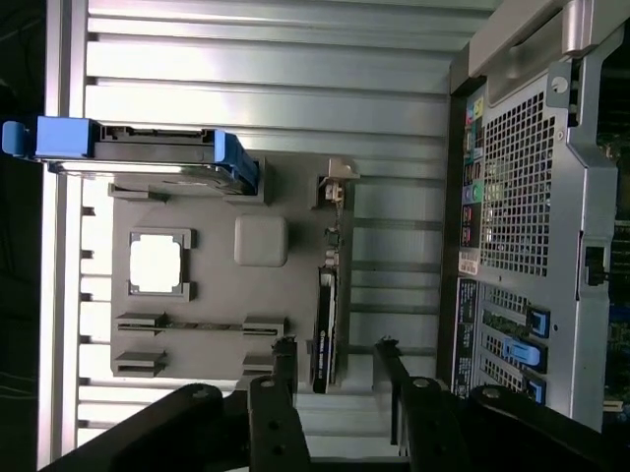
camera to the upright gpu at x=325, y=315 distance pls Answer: approximately 27.8 cm
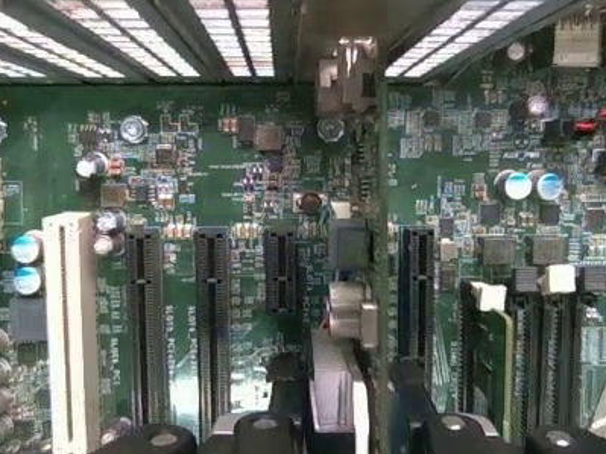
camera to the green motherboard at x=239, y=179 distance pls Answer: approximately 18.0 cm
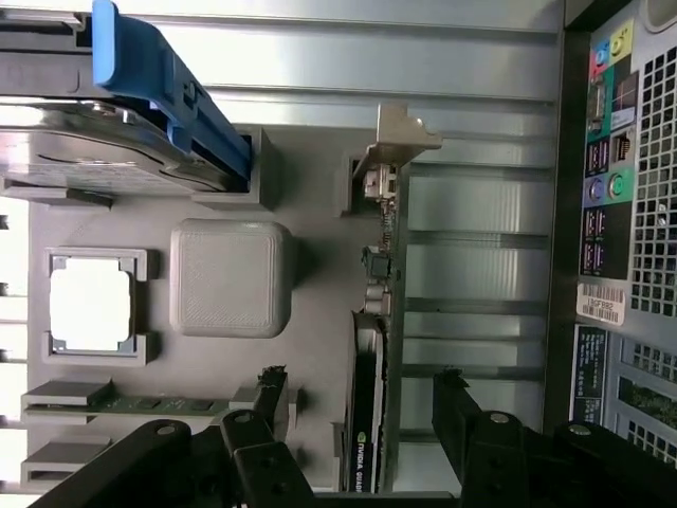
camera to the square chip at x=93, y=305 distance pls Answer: approximately 22.3 cm
